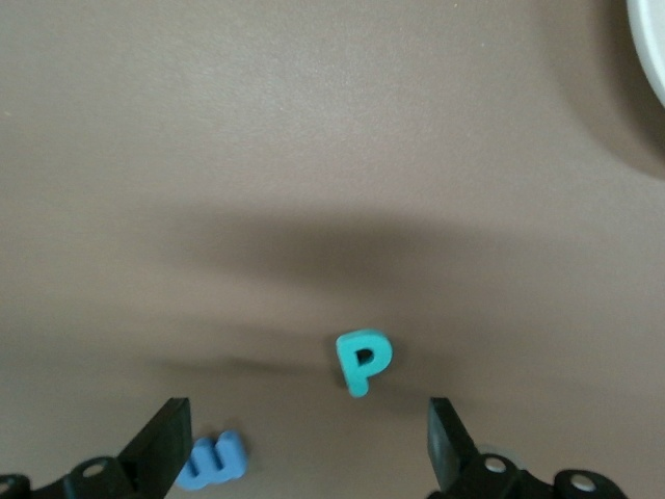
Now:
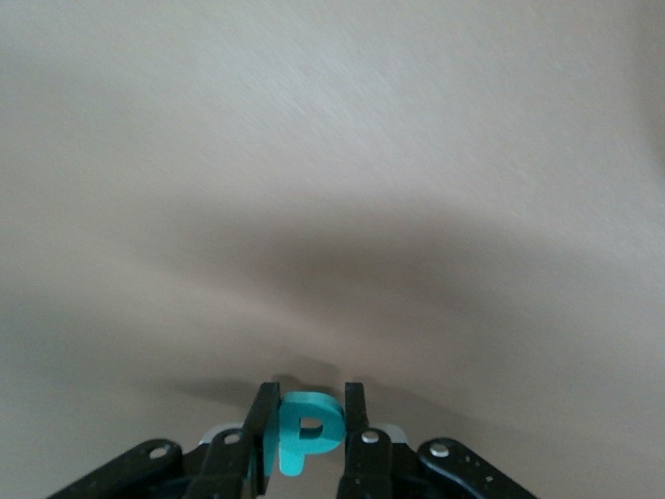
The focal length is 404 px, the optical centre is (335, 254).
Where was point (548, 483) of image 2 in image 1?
[530, 385]
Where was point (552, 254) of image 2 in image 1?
[504, 198]
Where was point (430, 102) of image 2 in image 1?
[390, 91]
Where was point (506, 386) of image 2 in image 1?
[485, 311]
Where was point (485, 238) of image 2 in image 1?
[450, 194]
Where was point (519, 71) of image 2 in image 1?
[455, 57]
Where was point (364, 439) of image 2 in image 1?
on the gripper
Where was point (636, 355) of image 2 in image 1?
[581, 268]
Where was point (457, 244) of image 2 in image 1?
[429, 202]
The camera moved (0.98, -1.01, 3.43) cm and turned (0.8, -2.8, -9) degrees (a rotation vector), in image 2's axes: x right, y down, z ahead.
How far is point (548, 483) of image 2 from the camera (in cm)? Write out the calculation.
Same point in image 1: (530, 385)
Lens distortion: small
With the camera's turn undone = (530, 385) rotated by (-0.8, 2.8, 9) degrees = (532, 426)
Shift in y = 426 − 483 = -57 px
Pixels from centre = 426 − 254 = 172 px
Depth = (focal length × move down − pixels from centre × move ahead) / shift = (404 × (-1.01) − 172 × 3.43) / (-57) = (-408.04 − 589.96) / (-57) = -998 / (-57) = 17.5 cm
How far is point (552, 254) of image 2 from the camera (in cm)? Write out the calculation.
Same point in image 1: (504, 198)
Lens distortion: small
With the camera's turn undone = (504, 198) rotated by (-0.8, 2.8, 9) degrees = (534, 232)
Shift in y = 232 − 254 = -22 px
Pixels from centre = 232 − 254 = -22 px
Depth = (focal length × move down − pixels from centre × move ahead) / shift = (404 × (-1.01) − (-22) × 3.43) / (-22) = (-408.04 − (-75.46)) / (-22) = -332.58 / (-22) = 15.1 cm
